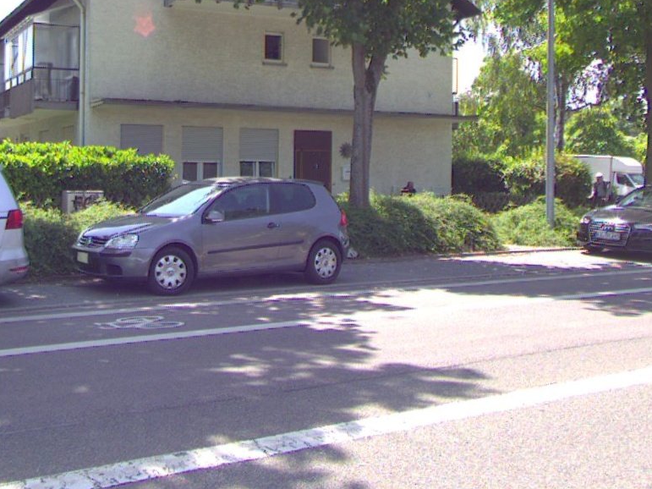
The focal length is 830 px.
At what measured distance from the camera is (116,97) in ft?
67.1

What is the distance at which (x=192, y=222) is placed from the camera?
10.8 m

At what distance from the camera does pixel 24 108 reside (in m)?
23.7

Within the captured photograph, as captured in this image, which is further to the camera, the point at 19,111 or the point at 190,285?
the point at 19,111

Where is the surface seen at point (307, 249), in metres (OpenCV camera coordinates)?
(-0.30, 0.07, 12.11)

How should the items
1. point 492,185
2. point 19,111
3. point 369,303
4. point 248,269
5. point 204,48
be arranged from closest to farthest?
point 369,303 → point 248,269 → point 204,48 → point 19,111 → point 492,185

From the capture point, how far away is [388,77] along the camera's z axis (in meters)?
26.3

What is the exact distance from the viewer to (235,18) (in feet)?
76.6

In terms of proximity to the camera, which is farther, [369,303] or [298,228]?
[298,228]

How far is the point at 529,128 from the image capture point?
53.8m

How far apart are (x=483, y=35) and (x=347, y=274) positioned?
22.2 meters

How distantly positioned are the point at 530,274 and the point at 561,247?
481cm

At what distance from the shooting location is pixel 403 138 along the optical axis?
88.0 ft

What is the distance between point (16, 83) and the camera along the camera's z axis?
22260 millimetres

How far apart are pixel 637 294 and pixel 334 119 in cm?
1524

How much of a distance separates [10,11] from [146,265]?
19.9 meters

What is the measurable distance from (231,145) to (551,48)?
9.50 metres

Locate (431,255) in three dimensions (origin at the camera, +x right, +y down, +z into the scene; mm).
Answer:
(1814, 176, 15680)

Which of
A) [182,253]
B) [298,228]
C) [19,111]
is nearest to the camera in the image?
[182,253]

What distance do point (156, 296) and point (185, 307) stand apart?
3.46 feet

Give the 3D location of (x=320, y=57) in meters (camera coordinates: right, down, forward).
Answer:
(-0.18, -5.40, 25.08)

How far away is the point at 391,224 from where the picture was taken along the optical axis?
16491 millimetres
